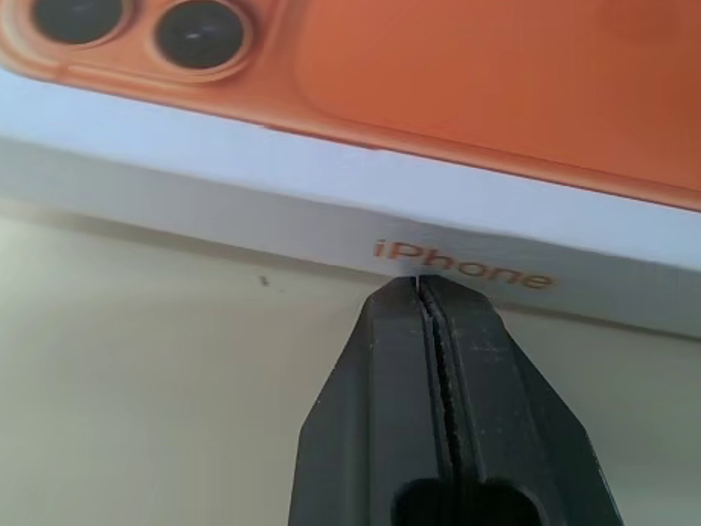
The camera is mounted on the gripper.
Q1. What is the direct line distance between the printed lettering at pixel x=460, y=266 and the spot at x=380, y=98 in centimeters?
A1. 3 centimetres

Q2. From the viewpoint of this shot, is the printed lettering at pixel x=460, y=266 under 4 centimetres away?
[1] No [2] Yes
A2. [1] No

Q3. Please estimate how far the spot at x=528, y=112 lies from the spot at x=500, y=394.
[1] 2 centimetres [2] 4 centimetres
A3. [2] 4 centimetres

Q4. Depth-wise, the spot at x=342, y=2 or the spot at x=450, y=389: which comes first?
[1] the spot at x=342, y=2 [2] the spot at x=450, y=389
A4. [2] the spot at x=450, y=389

